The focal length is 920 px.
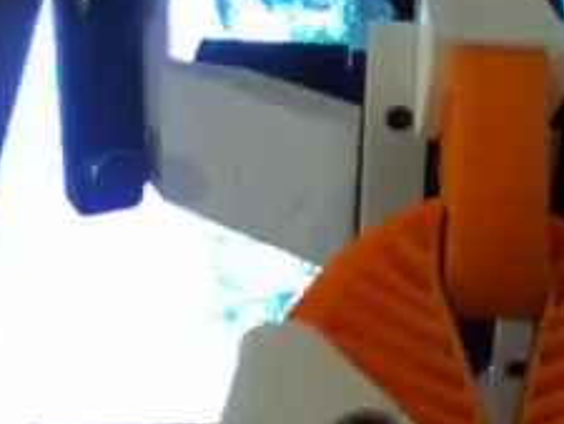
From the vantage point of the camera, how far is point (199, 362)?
285.0 centimetres

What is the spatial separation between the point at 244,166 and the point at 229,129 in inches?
0.56

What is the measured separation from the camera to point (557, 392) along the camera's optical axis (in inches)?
4.78

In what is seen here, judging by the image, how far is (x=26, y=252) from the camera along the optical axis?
10.007ft

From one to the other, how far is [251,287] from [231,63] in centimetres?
262.6

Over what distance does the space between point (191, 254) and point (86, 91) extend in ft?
8.803

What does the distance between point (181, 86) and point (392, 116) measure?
0.097m

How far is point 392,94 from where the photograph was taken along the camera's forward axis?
268 millimetres

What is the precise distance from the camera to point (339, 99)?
0.324m

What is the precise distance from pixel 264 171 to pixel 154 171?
0.052 m

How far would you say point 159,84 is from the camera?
34.7cm

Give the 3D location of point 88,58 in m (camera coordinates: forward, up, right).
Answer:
(0.343, 0.054, -0.066)

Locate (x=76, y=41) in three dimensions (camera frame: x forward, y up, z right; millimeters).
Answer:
(340, 60, -70)

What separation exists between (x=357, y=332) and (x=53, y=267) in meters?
2.966

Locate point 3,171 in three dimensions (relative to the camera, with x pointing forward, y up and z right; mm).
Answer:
(3186, 133, -866)

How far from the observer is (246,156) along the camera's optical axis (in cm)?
33.4

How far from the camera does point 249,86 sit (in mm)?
332

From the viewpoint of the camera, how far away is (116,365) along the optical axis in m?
2.860
